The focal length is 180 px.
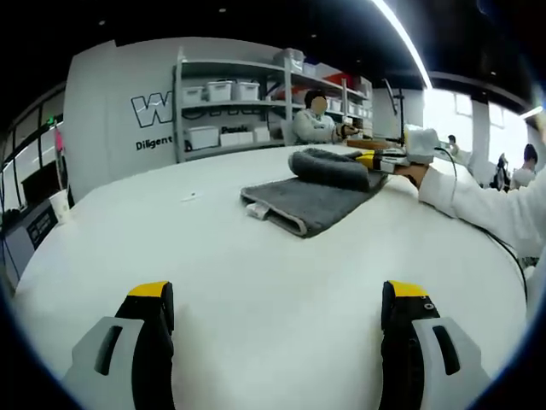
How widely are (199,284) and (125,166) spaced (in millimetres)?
2580

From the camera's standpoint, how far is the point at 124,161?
5.594 feet

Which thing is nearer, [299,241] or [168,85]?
[299,241]

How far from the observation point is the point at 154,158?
200.5 centimetres

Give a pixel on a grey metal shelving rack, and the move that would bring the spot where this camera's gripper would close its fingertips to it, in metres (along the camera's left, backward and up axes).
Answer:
[240,102], offset (0.430, -1.755, 1.256)

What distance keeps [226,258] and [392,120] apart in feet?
21.70

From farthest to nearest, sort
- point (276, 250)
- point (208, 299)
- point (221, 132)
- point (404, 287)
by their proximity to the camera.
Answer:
point (221, 132) > point (276, 250) > point (208, 299) > point (404, 287)

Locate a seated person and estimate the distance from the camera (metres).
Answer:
(315, 124), 1.600 metres

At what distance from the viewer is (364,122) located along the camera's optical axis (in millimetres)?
4337

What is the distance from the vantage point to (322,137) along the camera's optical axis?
5.110 feet

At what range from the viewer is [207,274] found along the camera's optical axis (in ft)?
0.49

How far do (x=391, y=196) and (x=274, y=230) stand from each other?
0.26m

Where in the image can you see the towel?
(311, 201)

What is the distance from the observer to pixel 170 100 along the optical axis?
72.80 inches

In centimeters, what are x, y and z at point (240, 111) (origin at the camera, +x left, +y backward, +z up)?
(57.4, -254.7, 146.5)

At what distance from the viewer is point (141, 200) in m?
0.35

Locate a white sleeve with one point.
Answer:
(478, 209)

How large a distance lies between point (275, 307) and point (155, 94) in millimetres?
2741

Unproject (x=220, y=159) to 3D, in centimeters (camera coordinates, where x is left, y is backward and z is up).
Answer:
(27.0, -82.5, 21.8)

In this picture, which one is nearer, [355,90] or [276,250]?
[276,250]

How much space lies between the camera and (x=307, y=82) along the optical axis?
2722 millimetres
